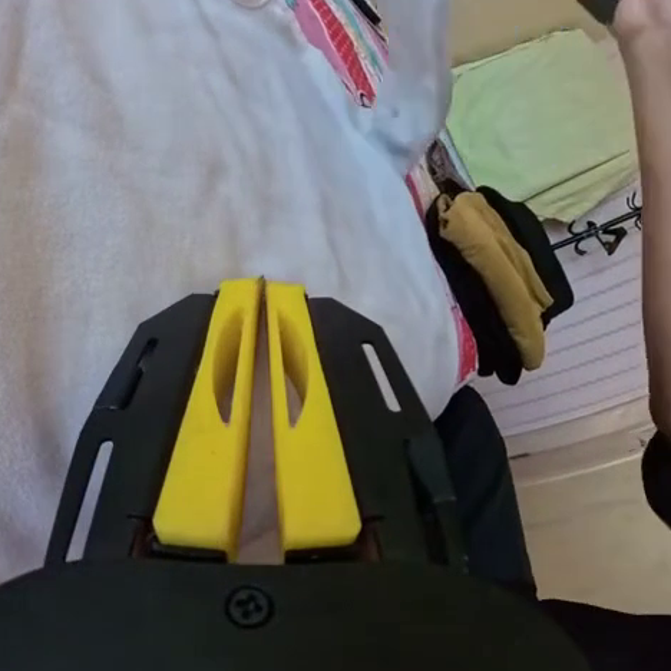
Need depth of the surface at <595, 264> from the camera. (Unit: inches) The camera is 86.5 in from the surface at <595, 264>.
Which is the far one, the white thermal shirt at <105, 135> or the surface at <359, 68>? The surface at <359, 68>, it's more distant.
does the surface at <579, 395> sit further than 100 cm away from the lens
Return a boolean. True
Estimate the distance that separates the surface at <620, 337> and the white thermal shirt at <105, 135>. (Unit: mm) approx 2829 mm
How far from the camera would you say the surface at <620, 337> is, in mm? I'd estimate 2233 mm.
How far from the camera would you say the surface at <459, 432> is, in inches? The surface at <459, 432> sits about 22.1 in away.
